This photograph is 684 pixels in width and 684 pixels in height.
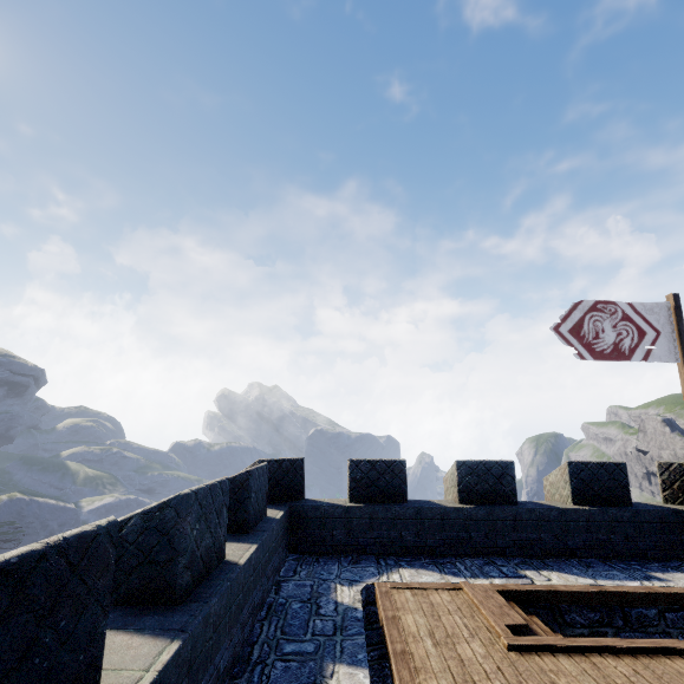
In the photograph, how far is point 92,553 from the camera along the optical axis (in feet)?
6.88

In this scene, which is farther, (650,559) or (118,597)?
(650,559)

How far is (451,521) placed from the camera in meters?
8.15

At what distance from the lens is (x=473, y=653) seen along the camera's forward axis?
4396 millimetres

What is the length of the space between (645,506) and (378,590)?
6.73 metres

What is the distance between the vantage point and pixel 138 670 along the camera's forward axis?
7.73 feet

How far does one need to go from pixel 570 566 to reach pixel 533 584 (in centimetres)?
155

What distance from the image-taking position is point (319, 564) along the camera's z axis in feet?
24.3

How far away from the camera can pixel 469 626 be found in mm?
5030

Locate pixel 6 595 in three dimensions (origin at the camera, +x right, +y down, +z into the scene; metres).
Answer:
(-1.44, 1.10, 1.55)

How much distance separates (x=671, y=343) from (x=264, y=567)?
31.9ft

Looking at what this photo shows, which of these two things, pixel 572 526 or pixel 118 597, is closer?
pixel 118 597

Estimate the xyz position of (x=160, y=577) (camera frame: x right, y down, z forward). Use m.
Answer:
(-1.66, 2.16, 3.32)

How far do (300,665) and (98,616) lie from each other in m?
2.98

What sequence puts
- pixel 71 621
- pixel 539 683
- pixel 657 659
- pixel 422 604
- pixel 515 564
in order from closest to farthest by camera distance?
1. pixel 71 621
2. pixel 539 683
3. pixel 657 659
4. pixel 422 604
5. pixel 515 564

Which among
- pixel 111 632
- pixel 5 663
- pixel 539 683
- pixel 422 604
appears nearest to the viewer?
pixel 5 663

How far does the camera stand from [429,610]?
5498 millimetres

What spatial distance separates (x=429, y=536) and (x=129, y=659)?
6.87 metres

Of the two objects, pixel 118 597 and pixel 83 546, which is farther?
pixel 118 597

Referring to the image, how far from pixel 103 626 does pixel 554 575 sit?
7.71 meters

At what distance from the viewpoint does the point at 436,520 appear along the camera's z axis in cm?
816

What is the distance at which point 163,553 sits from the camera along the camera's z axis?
337cm

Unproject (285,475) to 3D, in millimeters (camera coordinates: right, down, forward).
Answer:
(-1332, 3165, 8646)
